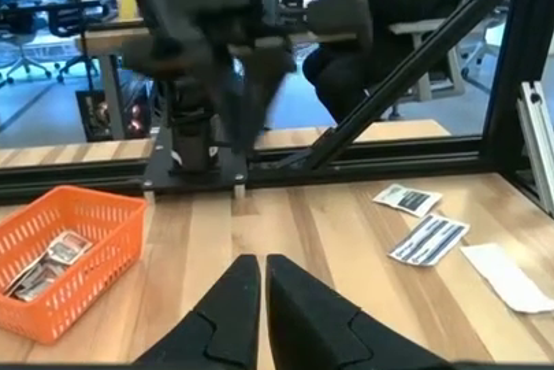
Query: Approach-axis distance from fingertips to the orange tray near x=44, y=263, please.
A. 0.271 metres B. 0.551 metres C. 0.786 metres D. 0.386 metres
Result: A
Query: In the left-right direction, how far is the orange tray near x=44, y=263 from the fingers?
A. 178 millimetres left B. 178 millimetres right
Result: A
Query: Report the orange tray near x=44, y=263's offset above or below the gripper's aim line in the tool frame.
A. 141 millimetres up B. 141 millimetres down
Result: B
